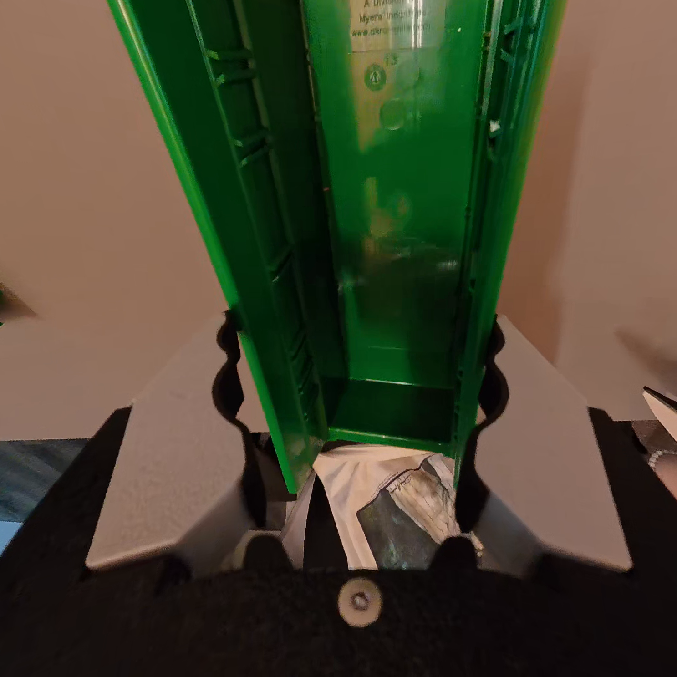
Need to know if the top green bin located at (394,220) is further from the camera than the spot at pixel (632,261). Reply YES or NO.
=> NO
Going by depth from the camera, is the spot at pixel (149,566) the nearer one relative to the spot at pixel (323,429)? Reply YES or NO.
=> YES
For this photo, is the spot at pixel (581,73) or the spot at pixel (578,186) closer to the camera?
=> spot at pixel (581,73)
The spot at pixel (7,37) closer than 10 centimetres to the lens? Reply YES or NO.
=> NO
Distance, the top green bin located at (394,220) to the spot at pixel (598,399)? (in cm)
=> 32.9
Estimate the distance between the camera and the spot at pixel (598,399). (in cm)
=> 36.6
